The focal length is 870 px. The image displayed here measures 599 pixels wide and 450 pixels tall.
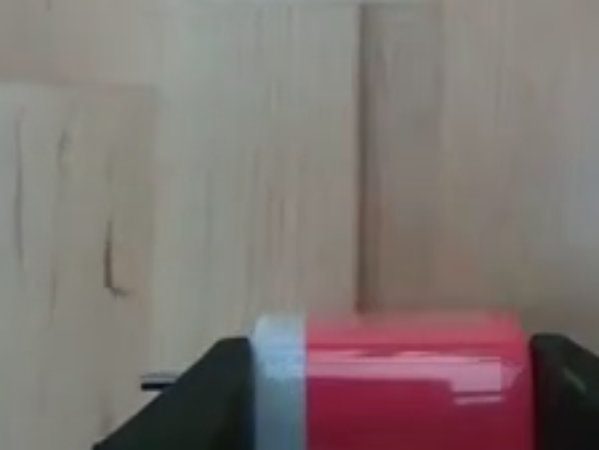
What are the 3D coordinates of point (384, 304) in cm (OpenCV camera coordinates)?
(1.3, 1.2, 13.2)

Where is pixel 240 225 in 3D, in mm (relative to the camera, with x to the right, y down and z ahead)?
(-9, 0, 133)

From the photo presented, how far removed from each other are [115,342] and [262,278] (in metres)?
0.025

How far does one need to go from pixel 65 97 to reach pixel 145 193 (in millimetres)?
20

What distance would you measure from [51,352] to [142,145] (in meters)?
0.036

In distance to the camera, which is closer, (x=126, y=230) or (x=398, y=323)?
(x=398, y=323)

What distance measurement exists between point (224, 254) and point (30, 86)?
0.132ft

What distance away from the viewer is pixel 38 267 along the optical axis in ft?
0.448

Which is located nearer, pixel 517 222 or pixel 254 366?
pixel 254 366

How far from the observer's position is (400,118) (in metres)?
0.130

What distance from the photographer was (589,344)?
129mm

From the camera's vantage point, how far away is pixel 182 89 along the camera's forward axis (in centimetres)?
13.3

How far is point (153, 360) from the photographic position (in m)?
0.135

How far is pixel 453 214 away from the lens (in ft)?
0.427

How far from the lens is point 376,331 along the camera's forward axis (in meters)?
0.099

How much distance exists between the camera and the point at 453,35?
0.129 metres

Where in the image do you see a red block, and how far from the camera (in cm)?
[395, 432], 9.5 cm
